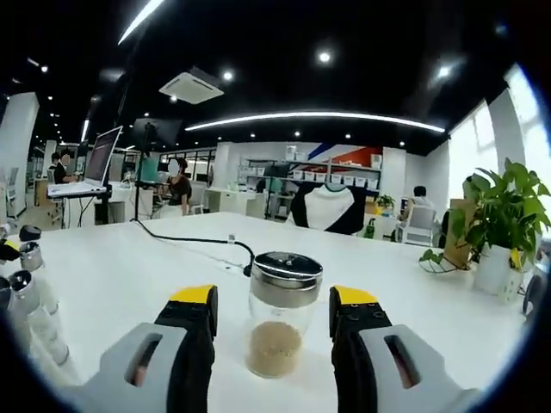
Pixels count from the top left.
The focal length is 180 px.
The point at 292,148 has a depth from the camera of 199.3 inches.
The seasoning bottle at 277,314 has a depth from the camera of 4.3 inches.
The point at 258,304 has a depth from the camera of 4.7 inches.
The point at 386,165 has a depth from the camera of 158.5 inches.
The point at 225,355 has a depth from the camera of 5.4 inches.
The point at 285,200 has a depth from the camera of 201.7 inches.
